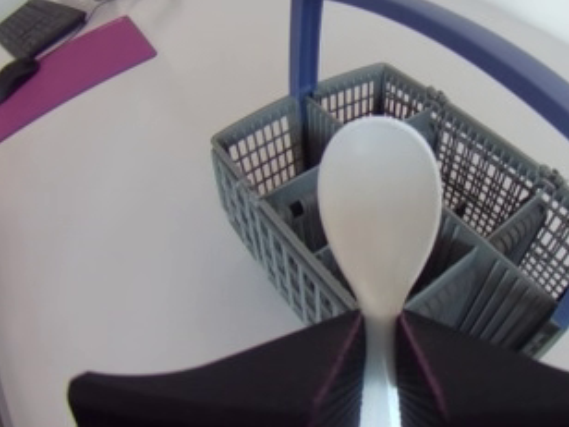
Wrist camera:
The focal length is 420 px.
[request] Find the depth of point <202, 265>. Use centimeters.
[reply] Point <202, 265> sits about 35.0 cm away.
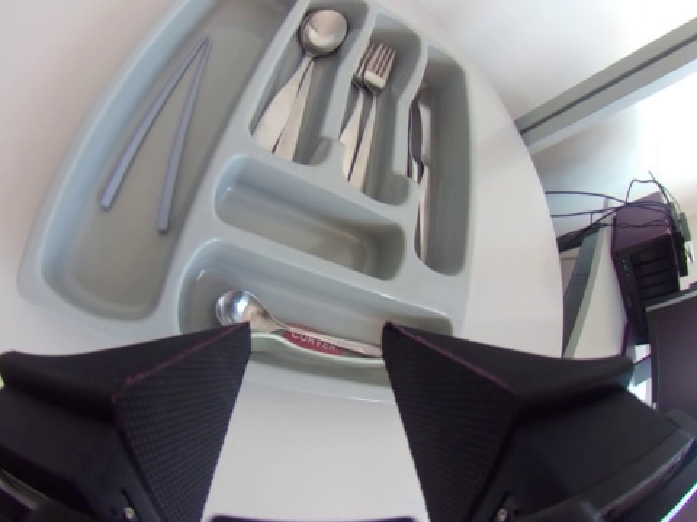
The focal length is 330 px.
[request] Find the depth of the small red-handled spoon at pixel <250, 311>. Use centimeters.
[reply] The small red-handled spoon at pixel <250, 311> sits about 19.3 cm away.
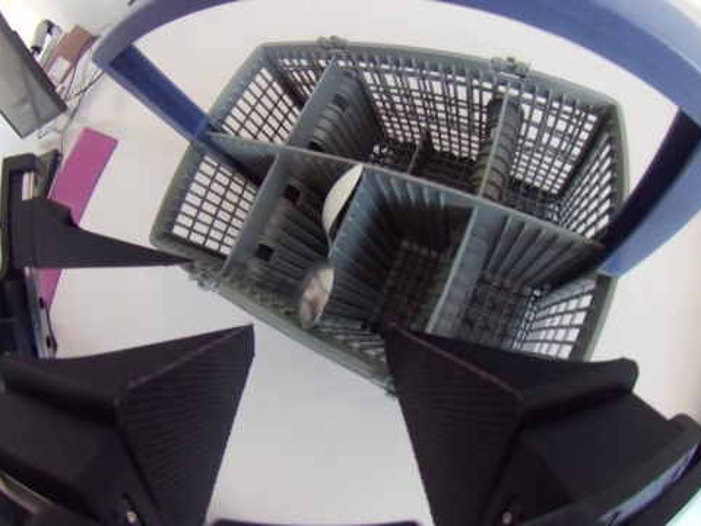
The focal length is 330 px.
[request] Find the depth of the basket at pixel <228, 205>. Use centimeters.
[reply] The basket at pixel <228, 205> sits about 22.8 cm away.
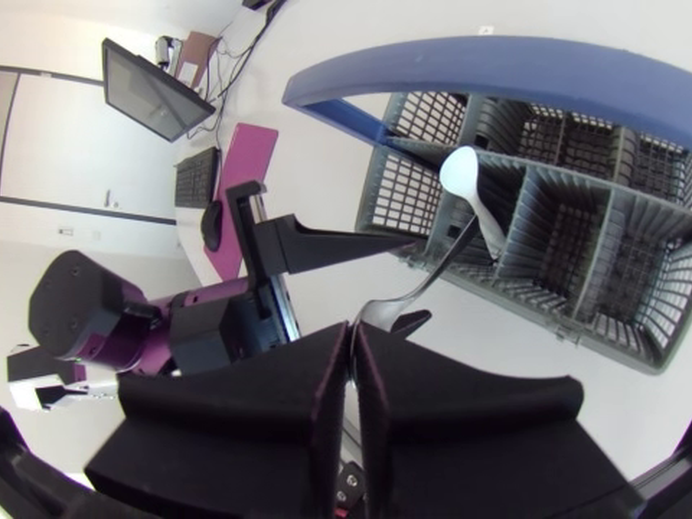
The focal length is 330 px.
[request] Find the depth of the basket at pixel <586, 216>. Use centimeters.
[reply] The basket at pixel <586, 216> sits about 20.7 cm away.
